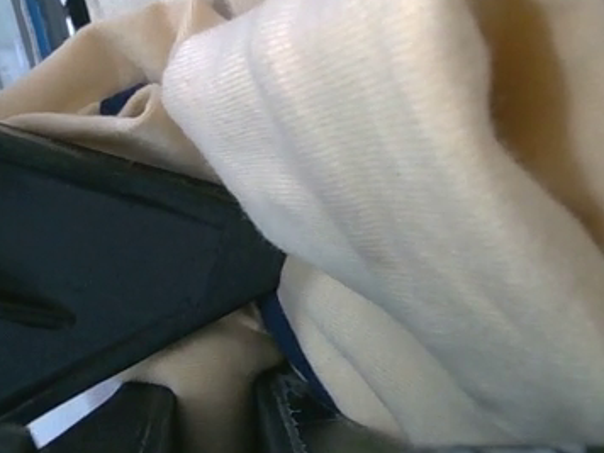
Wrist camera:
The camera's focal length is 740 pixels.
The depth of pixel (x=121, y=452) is 84 mm.
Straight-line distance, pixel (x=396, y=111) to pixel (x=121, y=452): 53 mm.
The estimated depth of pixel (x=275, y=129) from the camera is 68 mm.
